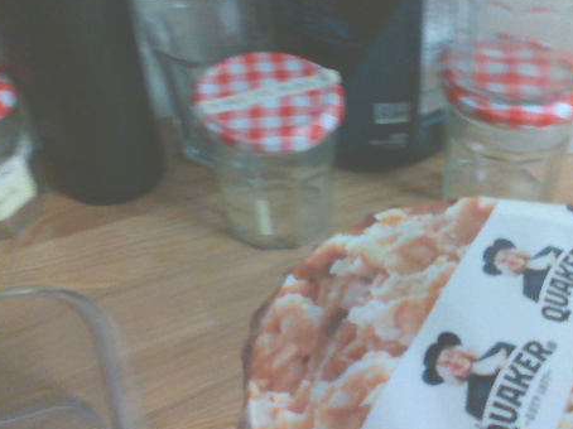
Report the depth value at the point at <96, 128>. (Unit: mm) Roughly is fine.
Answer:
457mm
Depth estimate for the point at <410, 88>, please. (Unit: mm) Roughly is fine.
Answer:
455mm
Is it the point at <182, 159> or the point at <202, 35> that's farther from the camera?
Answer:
the point at <182, 159>
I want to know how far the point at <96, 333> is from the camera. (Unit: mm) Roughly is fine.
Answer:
428mm
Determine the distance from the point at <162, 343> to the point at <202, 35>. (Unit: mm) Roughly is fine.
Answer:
177mm
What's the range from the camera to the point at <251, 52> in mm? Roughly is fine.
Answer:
463mm
